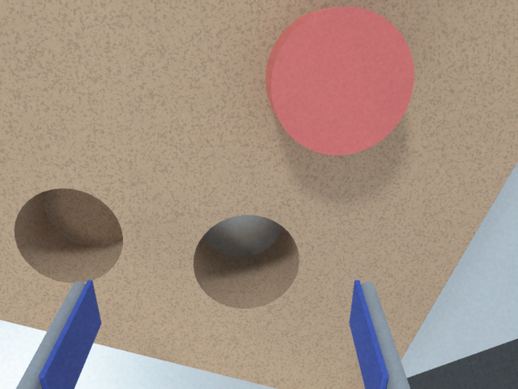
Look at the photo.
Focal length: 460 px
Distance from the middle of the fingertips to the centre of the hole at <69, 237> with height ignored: 6 cm
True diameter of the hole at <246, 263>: 4 cm
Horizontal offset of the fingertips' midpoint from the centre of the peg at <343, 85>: 7 cm
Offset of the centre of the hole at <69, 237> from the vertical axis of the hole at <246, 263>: 7 cm
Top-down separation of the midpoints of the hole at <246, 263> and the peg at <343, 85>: 8 cm
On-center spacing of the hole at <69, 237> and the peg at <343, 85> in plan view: 11 cm
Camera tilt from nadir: 21°
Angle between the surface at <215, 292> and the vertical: 0°
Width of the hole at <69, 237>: 4 cm
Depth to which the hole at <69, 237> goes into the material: 3 cm
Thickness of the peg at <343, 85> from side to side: 5 cm
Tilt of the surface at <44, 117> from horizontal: 0°
